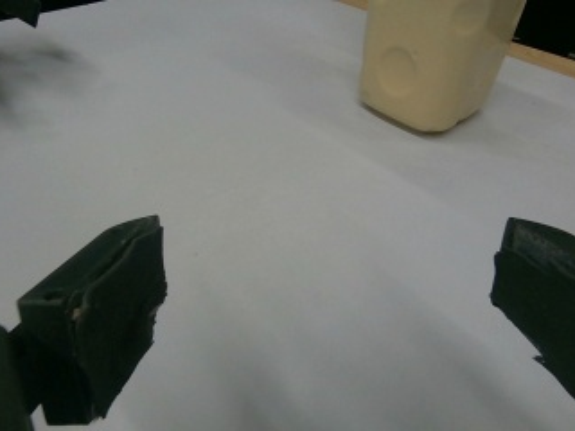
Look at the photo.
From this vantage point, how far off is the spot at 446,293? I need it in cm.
It's roughly 18.9 cm from the lens.
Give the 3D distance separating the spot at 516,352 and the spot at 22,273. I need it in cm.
~23.8 cm
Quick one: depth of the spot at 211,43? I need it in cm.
Close to 40.4 cm.
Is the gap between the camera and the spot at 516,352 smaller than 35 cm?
Yes
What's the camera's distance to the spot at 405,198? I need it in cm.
23.8 cm.
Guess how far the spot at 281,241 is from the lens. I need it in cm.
Maybe 21.3 cm.
